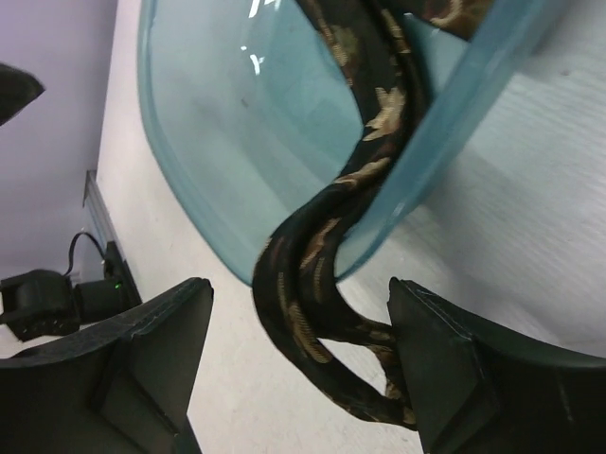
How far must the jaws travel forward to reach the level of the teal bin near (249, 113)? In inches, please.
7.1

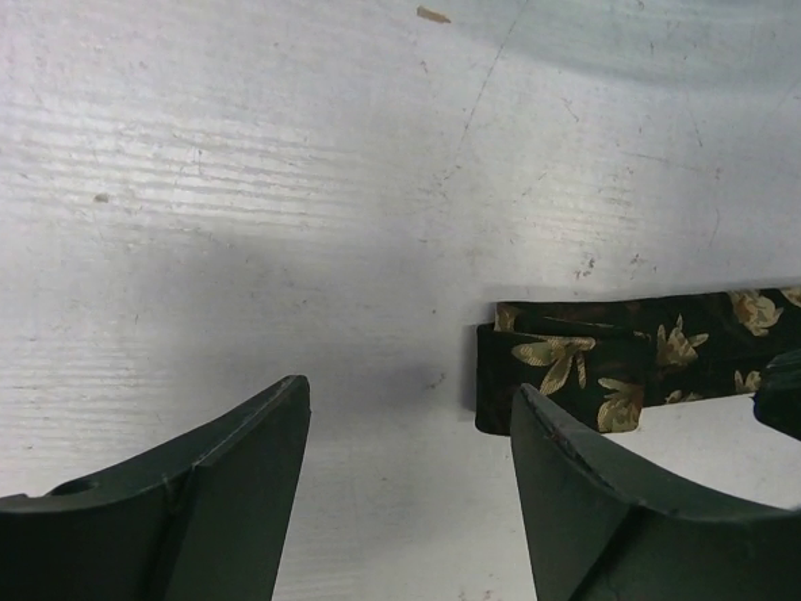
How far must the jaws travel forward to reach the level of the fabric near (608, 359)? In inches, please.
1.2

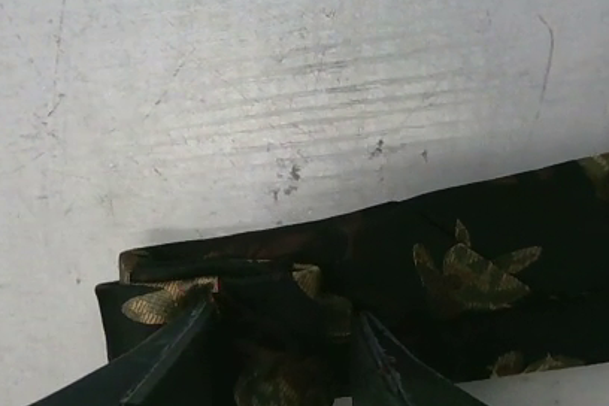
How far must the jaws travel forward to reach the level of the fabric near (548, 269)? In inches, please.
0.2

